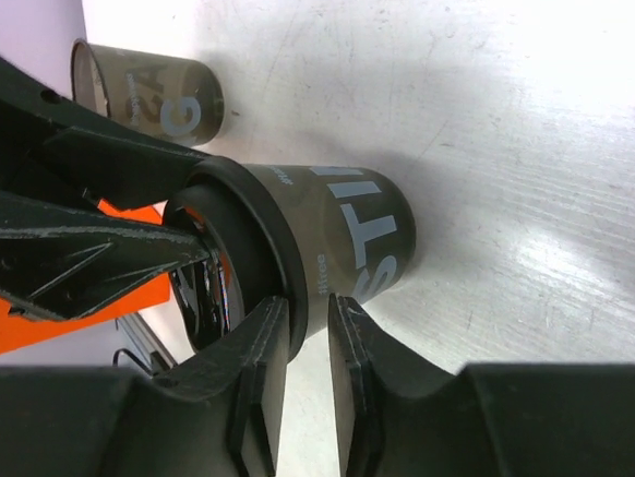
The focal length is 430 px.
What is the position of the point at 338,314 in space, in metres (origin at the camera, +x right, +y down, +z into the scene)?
(0.006, 0.022, 0.124)

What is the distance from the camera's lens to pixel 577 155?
15.4cm

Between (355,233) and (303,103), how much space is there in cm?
12.1

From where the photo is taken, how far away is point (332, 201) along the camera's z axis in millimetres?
173

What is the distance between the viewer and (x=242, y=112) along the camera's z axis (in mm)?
318

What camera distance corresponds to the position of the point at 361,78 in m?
0.224

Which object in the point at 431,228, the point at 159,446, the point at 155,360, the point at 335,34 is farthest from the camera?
the point at 155,360

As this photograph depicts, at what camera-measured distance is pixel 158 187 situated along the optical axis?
20.4 centimetres

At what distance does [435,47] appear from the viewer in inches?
7.39

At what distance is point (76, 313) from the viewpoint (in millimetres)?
188

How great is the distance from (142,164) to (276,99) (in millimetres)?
121

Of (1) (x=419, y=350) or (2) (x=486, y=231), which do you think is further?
(1) (x=419, y=350)

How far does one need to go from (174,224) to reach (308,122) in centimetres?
12.4

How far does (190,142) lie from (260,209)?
0.204 meters

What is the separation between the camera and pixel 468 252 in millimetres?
197

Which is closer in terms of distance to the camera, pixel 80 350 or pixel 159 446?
pixel 159 446

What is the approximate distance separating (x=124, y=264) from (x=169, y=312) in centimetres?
39.8

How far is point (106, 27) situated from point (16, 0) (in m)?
0.152

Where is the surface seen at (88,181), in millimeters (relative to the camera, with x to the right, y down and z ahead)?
(-111, -28, 205)

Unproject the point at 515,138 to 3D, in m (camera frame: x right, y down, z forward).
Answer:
(0.078, -0.040, 0.170)

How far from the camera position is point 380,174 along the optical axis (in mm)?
225

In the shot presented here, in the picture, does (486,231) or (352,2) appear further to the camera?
(352,2)

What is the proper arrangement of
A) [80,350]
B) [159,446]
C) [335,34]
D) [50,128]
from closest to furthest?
1. [159,446]
2. [50,128]
3. [335,34]
4. [80,350]
